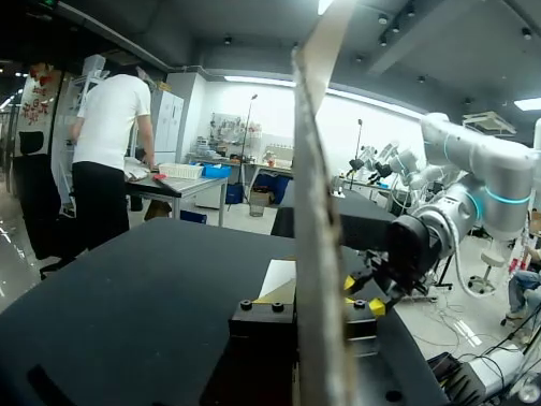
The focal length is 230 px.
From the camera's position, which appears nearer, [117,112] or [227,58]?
[117,112]

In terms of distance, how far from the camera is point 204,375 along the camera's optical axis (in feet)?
0.694

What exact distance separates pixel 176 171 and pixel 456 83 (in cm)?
499.3

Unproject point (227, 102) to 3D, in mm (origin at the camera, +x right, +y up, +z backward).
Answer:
(-997, 2161, -4524)

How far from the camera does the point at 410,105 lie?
3.697 metres

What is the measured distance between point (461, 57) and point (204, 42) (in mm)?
4768

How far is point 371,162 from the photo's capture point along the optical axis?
195.0cm

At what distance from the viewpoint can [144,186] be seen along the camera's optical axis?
126.2 cm

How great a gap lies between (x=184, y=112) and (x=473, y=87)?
5831 millimetres

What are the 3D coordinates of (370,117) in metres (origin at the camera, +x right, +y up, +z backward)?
(2.134, 1.878, -4.322)

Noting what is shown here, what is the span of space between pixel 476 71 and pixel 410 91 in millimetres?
1587

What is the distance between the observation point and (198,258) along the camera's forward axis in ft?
1.691

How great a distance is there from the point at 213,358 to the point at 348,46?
442.6 cm

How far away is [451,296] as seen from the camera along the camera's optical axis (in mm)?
1501

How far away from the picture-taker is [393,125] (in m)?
4.307

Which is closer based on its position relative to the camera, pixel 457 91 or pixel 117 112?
pixel 117 112

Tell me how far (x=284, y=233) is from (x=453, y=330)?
1.490 metres

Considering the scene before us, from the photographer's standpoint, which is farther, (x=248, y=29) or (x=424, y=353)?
(x=248, y=29)

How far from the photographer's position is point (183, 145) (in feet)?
13.583

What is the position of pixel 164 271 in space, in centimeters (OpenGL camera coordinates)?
(-23.1, -14.4, -43.4)

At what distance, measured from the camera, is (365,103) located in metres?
4.294

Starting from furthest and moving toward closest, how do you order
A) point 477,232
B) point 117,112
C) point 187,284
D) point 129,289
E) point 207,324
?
point 477,232, point 117,112, point 187,284, point 129,289, point 207,324

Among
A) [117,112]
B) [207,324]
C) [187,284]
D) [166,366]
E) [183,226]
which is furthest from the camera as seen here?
[117,112]
